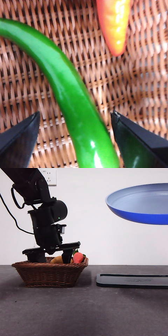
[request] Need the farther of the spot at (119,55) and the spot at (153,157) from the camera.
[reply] spot at (119,55)
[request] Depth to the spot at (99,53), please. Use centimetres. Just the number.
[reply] 15.1
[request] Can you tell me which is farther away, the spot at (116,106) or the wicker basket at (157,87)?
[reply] spot at (116,106)
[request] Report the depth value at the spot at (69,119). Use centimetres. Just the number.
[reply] 11.6
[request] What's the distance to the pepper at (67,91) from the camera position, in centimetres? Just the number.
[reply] 11.4
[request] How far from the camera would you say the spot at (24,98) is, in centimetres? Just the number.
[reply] 13.9
